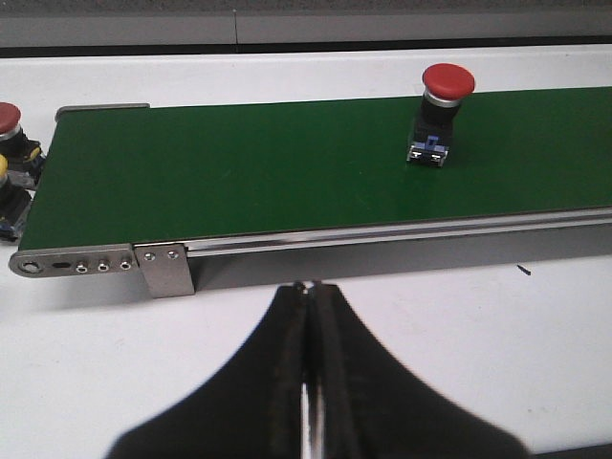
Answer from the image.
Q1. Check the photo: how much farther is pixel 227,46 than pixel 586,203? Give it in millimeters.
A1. around 233 mm

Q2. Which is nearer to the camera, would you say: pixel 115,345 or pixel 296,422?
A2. pixel 296,422

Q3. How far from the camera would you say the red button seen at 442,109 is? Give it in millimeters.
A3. around 354 mm

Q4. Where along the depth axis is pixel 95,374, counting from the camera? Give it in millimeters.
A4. around 337 mm

